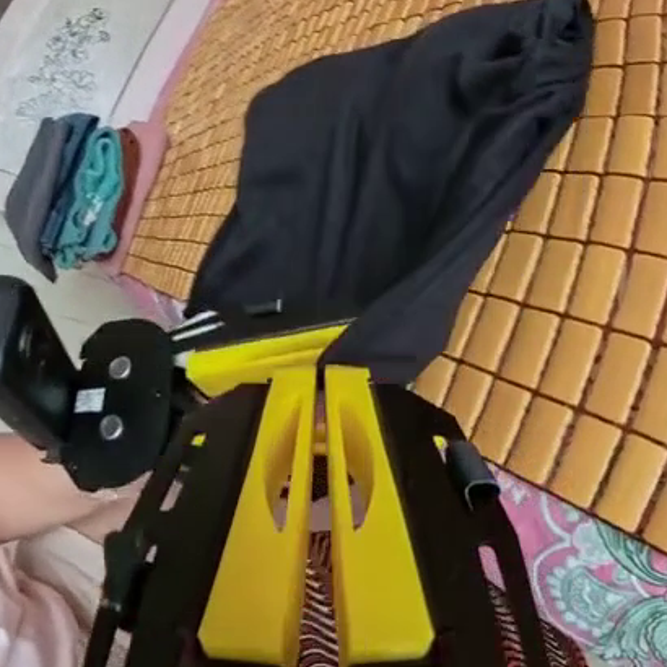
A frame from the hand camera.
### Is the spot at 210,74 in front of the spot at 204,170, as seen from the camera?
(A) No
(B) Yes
(A)

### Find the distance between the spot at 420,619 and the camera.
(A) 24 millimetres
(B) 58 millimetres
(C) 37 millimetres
(B)

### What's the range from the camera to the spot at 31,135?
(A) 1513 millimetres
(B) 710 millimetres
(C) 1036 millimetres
(C)

